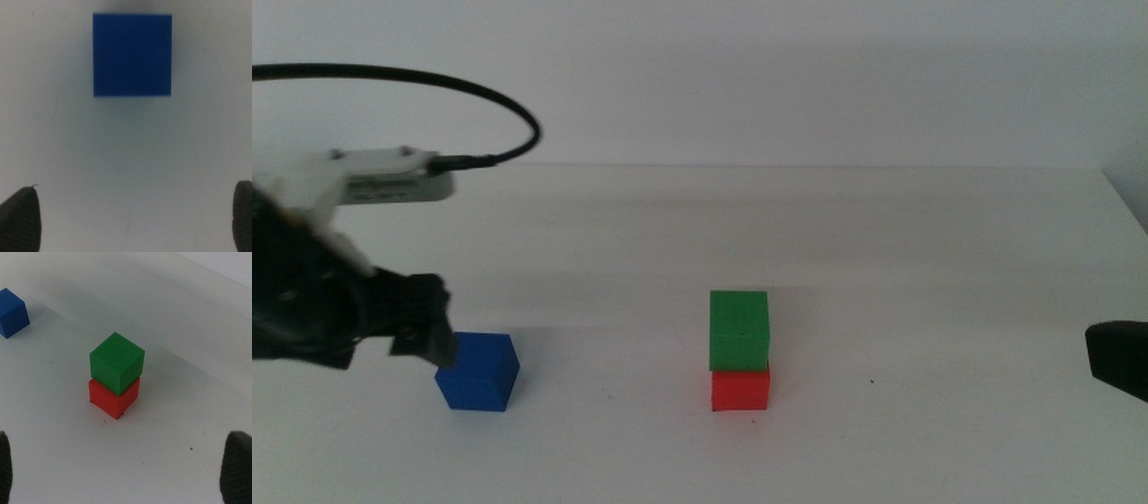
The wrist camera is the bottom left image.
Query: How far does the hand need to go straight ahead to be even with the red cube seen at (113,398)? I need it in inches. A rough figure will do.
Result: 12 in
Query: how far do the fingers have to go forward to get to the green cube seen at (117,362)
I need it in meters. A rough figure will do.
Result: 0.28 m
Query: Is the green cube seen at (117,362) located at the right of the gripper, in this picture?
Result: Yes
